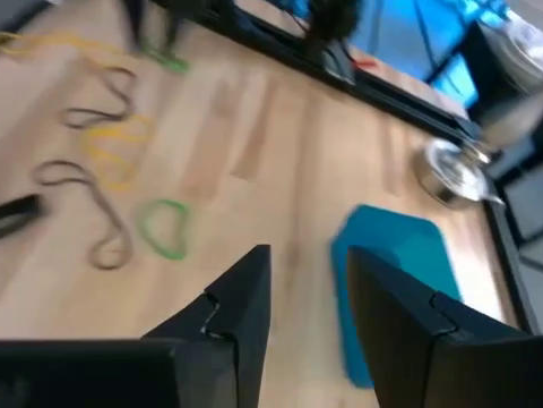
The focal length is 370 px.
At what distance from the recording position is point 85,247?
334 mm

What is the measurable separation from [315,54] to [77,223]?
0.472m

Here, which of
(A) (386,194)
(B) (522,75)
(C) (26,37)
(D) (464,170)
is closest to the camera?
(C) (26,37)

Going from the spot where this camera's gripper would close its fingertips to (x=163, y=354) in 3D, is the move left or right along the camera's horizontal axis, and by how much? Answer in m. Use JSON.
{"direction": "left", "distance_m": 0.024}

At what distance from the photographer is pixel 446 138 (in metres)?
0.704

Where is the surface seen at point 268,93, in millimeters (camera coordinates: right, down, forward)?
(-4, -170, 568)

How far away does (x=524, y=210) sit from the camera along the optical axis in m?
2.321

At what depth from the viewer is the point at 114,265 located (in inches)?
13.17

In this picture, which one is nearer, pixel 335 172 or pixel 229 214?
pixel 229 214

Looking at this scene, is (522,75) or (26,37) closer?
(26,37)

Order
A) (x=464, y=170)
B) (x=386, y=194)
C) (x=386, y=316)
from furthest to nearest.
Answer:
(x=464, y=170)
(x=386, y=194)
(x=386, y=316)

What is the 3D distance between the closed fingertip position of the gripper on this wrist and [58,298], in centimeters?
27.6

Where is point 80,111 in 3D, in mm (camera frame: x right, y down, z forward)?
(-211, -102, 412)

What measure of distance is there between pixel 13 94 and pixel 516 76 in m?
1.306

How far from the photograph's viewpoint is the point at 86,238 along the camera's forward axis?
0.338 metres

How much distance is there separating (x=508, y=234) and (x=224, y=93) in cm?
50.9

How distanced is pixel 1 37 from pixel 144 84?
0.158 m

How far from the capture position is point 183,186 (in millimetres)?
412

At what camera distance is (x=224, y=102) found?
1.695 ft

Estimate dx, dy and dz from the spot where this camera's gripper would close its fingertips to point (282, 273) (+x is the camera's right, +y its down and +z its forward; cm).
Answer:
(-0.2, 5.7, 29.1)

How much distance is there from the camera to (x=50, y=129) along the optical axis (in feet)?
1.263

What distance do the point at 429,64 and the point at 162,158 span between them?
10.557 feet

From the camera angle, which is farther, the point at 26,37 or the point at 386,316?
the point at 26,37

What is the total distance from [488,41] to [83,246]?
1446mm

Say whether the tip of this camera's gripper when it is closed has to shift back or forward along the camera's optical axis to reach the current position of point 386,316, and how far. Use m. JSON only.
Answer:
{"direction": "back", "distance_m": 0.030}

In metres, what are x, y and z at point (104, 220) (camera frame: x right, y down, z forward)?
(-0.159, 0.016, 0.355)

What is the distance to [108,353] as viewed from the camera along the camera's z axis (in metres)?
0.035
